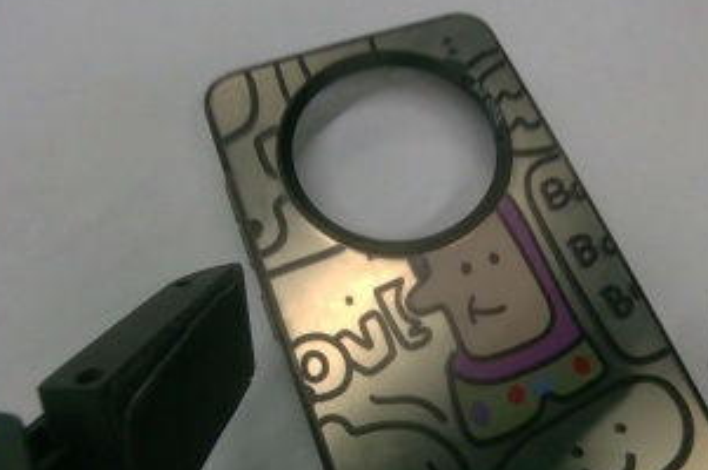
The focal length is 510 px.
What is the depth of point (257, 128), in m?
0.124
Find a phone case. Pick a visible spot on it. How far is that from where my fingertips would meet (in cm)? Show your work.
Where the fingertips would meet: at (474, 285), depth ≈ 11.4 cm
Phone case: at (504, 407), depth ≈ 10.5 cm
Forward = object depth − fingertip depth = 10.5 − 11.4 = -0.9 cm
Right of the fingertips ≈ 0.6 cm
Down from the fingertips ≈ 2.5 cm
Straight-line distance = √(forward² + right² + down²) = √((-0.9)² + 0.6² + 2.5²) = 2.7 cm
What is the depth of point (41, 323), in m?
0.116
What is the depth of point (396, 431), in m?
0.102
